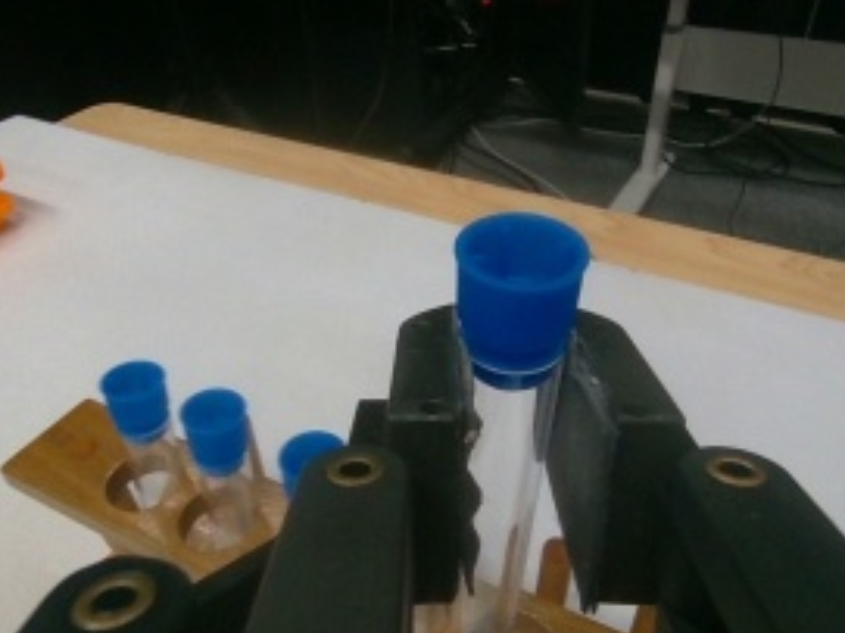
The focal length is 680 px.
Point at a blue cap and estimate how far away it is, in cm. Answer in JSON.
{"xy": [216, 406], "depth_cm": 17.2}
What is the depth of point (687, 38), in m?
1.538
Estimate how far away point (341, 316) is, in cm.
39.4
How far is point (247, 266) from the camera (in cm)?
43.6
